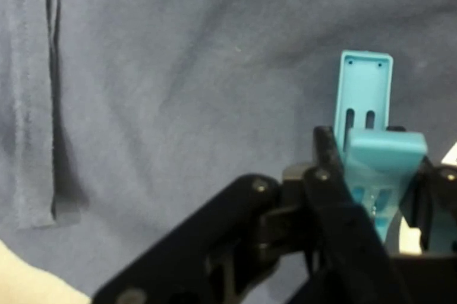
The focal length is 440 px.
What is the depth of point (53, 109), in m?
0.21
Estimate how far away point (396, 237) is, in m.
0.21
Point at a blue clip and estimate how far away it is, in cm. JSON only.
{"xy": [382, 154], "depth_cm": 13.7}
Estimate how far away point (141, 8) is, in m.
0.20
